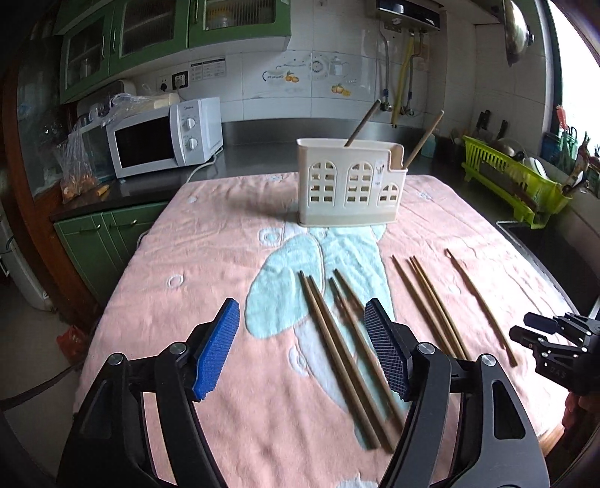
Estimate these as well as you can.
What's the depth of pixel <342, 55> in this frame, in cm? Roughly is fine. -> around 84 cm
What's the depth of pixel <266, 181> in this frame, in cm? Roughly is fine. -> around 58 cm
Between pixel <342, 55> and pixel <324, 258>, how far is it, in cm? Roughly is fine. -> around 106 cm
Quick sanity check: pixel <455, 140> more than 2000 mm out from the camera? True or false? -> false
